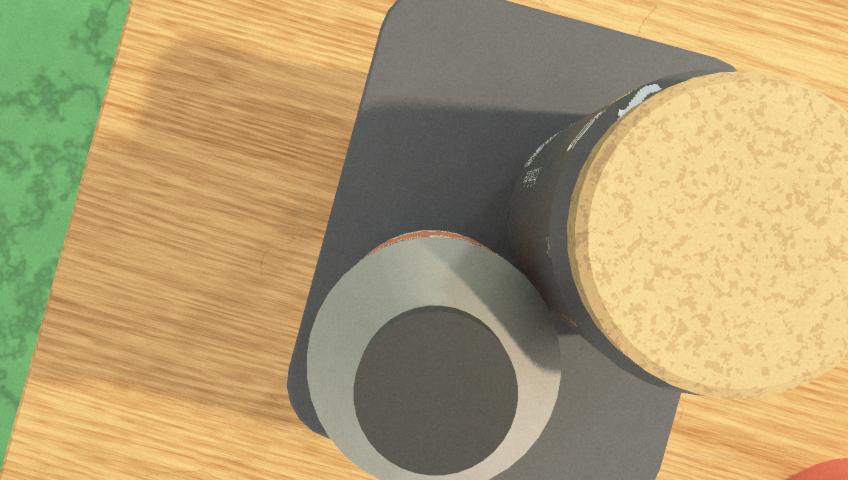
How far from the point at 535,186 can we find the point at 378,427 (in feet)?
0.251

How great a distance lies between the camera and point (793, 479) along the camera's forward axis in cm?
55.1

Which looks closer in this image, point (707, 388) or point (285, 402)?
point (707, 388)

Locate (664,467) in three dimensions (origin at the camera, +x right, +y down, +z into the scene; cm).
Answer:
(11.6, 10.9, 55.4)

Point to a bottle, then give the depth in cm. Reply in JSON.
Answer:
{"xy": [433, 360], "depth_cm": 20.9}

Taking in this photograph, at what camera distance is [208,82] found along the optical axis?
1.800 ft

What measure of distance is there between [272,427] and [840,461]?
0.891ft

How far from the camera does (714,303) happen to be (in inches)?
7.78

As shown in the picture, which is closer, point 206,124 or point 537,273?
point 537,273

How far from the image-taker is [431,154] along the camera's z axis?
0.331 m

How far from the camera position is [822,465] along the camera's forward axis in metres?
0.549

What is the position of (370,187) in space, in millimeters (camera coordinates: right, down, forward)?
(-15, -15, 331)

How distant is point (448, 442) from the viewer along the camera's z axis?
210 mm

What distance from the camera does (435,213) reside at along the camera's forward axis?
0.332 metres

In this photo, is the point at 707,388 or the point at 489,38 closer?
the point at 707,388

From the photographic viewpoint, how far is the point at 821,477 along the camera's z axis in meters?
0.535

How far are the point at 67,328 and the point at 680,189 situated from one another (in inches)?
16.46

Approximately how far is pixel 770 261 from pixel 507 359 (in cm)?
4.9
